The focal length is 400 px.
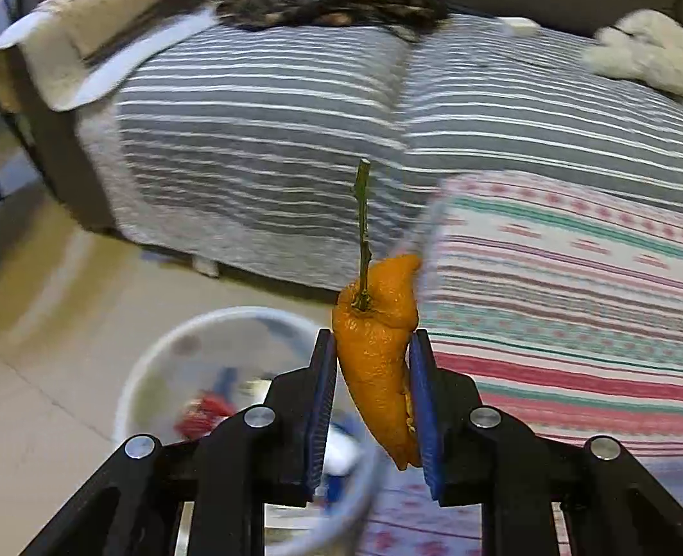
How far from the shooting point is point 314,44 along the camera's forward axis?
475mm

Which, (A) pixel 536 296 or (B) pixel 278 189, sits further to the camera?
(B) pixel 278 189

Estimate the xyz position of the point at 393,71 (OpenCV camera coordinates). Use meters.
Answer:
(0.065, -0.268, 0.463)

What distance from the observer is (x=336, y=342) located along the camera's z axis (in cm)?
11.9

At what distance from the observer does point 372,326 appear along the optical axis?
0.384ft

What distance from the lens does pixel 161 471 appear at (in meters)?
0.07

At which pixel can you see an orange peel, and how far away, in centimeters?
(378, 359), 11.3 centimeters

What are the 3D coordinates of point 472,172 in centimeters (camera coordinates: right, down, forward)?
(13.6, -10.9, 38.8)

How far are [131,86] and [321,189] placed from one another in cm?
33.4

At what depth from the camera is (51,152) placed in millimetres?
611

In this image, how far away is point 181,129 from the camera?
0.47 m

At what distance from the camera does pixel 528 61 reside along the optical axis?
0.47 meters

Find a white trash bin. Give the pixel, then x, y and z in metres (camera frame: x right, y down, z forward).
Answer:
(150,359), at (-0.145, 0.064, 0.272)

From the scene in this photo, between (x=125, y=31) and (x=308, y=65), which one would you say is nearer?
(x=308, y=65)

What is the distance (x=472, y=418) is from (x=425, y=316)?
0.21 metres

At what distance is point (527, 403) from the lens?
9.12 inches

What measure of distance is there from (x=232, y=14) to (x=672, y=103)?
0.77 meters

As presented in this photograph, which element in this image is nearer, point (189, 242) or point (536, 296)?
point (536, 296)

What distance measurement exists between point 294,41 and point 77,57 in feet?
1.36
